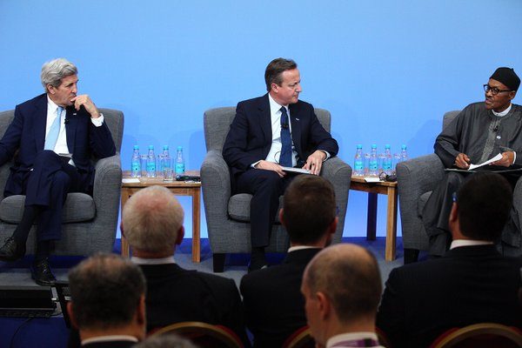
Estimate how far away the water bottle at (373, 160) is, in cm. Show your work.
Edge pixels: (373, 144), (372, 176)
Actual size ≈ 23.3 cm
Size in the image = √((373 - 372)² + (176 - 144)²) = 32 px
Focal length ≈ 1510 px
Depth = focal length · actual size / size in the image = 1510 · 23.3 / 32 = 1099.5 cm
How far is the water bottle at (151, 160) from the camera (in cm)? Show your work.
Edge pixels: (150, 145), (151, 178)
Actual size ≈ 22.9 cm
Size in the image = √((151 - 150)² + (178 - 145)²) = 33 px
Depth = focal length · actual size / size in the image = 1510 · 22.9 / 33 = 1047.8 cm
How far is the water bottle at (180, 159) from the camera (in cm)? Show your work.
Edge pixels: (179, 146), (179, 176)
Actual size ≈ 21.2 cm
Size in the image = 176 - 146 = 30 px
Depth = focal length · actual size / size in the image = 1510 · 21.2 / 30 = 1067.1 cm
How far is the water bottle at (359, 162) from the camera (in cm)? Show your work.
Edge pixels: (358, 144), (358, 176)
Actual size ≈ 22.9 cm
Size in the image = 176 - 144 = 32 px
Depth = focal length · actual size / size in the image = 1510 · 22.9 / 32 = 1080.6 cm
